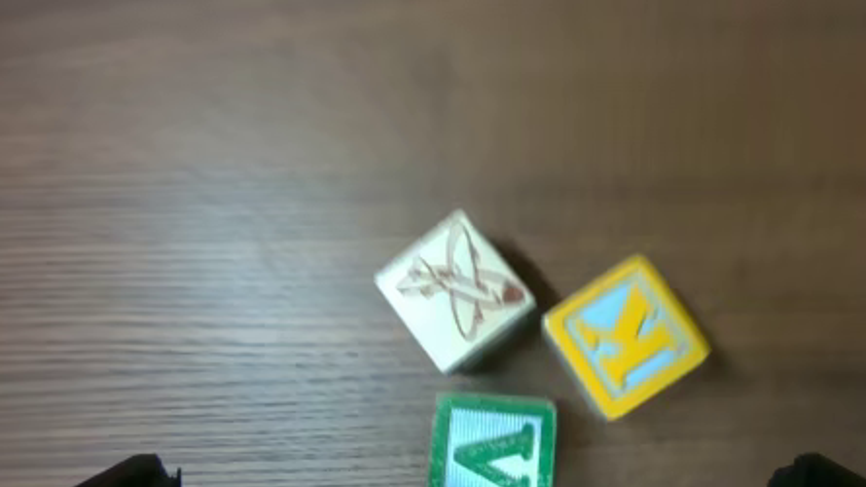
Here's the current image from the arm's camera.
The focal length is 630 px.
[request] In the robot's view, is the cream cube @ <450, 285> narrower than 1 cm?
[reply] Nope
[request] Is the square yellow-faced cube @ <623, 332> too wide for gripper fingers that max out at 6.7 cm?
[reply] Nope
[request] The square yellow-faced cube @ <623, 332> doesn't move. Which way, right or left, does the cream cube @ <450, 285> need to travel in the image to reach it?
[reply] Right
